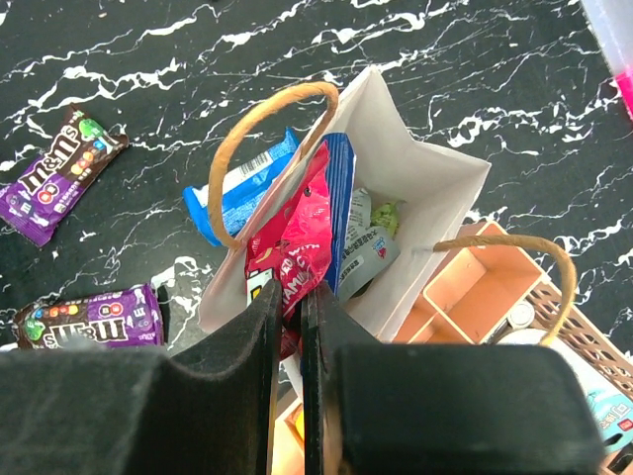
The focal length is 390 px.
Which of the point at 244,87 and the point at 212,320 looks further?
the point at 244,87

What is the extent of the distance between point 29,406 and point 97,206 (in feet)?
1.293

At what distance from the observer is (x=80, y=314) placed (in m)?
0.344

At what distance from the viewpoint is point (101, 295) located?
0.355m

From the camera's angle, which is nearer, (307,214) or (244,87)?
(307,214)

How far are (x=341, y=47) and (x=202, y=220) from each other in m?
0.225

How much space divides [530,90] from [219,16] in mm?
333

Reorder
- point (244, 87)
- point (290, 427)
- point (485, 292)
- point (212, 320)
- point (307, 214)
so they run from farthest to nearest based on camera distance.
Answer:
point (244, 87), point (485, 292), point (290, 427), point (212, 320), point (307, 214)

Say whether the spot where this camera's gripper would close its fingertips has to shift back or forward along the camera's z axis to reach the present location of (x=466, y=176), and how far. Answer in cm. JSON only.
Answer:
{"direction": "forward", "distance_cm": 5.4}

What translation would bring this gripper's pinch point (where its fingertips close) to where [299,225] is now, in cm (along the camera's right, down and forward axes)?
(0.1, -2.3, 0.6)

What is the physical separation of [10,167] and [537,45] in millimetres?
550

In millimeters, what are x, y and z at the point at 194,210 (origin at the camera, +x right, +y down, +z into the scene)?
(-116, -29, 366)

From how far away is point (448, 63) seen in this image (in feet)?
1.326

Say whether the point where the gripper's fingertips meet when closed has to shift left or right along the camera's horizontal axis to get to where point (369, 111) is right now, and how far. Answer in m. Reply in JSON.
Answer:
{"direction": "right", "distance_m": 0.035}

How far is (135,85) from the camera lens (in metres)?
0.380

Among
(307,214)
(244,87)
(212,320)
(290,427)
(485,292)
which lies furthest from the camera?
(244,87)

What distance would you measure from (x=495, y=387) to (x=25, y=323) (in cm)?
42.2

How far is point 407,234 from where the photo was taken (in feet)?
0.895

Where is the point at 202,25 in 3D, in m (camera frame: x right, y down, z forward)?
(-0.115, -0.216, 0.387)

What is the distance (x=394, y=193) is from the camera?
1.029ft

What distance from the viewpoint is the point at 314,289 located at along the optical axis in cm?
12.7

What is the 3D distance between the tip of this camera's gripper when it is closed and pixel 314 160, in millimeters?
60

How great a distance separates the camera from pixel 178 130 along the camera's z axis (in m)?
0.381

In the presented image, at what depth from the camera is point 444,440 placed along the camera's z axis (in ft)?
0.097

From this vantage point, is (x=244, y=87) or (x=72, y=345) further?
(x=244, y=87)

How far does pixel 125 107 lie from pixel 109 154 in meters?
0.053

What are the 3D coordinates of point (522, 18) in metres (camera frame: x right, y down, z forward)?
(0.220, -0.239, 0.412)
